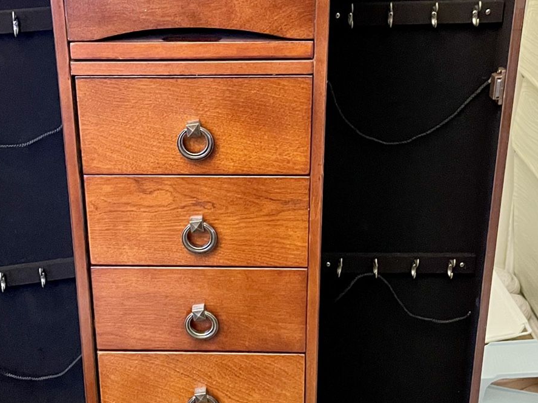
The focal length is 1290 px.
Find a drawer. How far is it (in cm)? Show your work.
Pixel: (189, 5)
Endpoints: (66, 5), (312, 5)
Apparent size = 312 − 66 = 246 px
Real size ≈ 25.9 cm
Depth = focal length × real size ÷ apparent size = 1290 × 25.9 ÷ 246 = 135.8 cm
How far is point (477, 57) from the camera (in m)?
1.568
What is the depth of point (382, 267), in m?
1.661
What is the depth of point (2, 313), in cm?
168.7
